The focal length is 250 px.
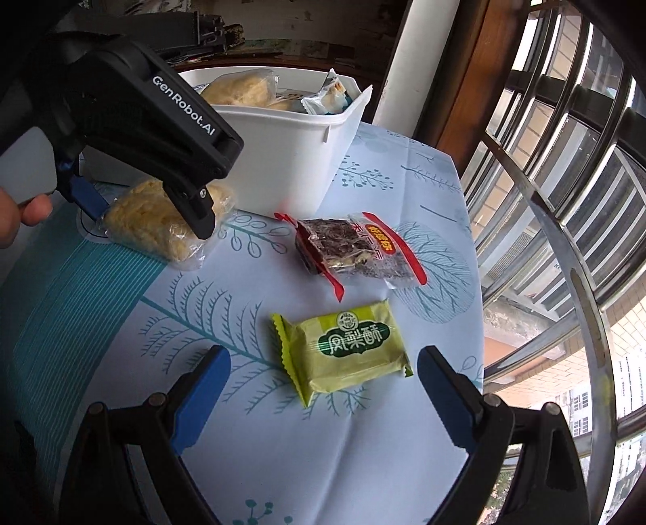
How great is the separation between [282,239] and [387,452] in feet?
0.486

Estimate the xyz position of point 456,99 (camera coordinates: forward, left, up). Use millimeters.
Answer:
(370, -286, 385)

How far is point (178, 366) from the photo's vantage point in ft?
0.354

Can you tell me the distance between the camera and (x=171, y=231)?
0.407ft

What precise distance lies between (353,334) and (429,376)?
0.140 ft

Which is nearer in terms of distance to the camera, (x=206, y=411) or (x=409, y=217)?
(x=206, y=411)

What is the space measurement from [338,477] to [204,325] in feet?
0.348

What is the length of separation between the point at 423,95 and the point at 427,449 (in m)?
0.671

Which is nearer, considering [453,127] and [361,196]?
[361,196]

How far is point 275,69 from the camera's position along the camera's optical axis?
0.250 meters

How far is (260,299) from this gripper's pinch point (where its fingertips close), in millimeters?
46

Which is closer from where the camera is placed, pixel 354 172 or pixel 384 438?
pixel 384 438

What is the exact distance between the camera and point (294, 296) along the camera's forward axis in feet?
0.477

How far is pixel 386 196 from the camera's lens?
0.743 feet

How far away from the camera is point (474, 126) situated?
0.400m

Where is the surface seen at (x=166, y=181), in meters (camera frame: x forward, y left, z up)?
(0.086, 0.069, 0.042)

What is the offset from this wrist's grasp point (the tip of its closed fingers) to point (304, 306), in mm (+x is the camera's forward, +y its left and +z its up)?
(13, 12, 20)

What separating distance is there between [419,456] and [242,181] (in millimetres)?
196

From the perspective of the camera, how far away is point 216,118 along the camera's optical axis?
79 mm

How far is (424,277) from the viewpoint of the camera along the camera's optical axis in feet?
0.517

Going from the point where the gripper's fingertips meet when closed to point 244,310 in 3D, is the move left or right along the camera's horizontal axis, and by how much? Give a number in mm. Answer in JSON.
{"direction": "left", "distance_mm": 46}

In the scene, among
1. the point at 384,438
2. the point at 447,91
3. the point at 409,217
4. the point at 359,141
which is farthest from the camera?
the point at 447,91

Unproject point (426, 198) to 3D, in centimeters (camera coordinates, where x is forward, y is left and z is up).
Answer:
(24.0, -11.1, 8.7)

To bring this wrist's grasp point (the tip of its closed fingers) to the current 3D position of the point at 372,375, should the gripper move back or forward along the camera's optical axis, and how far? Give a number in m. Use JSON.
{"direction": "back", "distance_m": 0.019}

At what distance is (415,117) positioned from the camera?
19.79 inches

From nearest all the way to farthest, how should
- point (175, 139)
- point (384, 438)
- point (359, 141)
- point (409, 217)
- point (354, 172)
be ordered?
point (175, 139)
point (384, 438)
point (409, 217)
point (354, 172)
point (359, 141)
